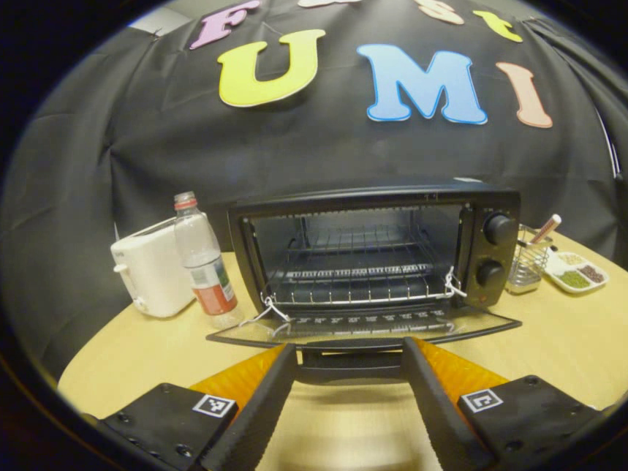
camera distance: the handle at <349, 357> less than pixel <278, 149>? yes
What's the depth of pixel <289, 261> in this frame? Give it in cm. Looks like 42.4 centimeters.
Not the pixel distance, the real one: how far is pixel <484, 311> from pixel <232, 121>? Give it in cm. Somewhere around 75.8 centimeters.
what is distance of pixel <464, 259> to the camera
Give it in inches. Roughly 9.5 inches.
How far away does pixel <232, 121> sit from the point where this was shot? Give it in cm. The camera is 56.1 centimeters from pixel <232, 121>.
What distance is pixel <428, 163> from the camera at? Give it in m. Close to 0.530 meters.
